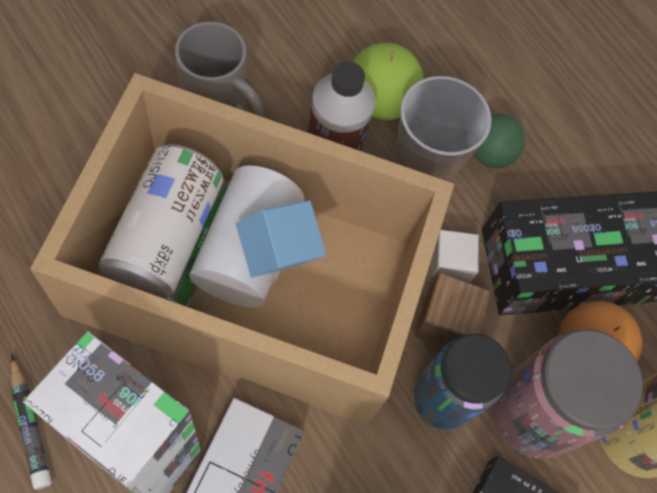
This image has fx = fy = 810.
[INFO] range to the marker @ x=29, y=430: 69.5 cm
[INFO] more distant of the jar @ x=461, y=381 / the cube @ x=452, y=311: the cube
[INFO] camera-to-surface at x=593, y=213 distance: 77.3 cm
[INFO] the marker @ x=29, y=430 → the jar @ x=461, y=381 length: 37.0 cm
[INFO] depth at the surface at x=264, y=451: 68.1 cm
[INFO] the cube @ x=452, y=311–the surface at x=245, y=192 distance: 21.5 cm
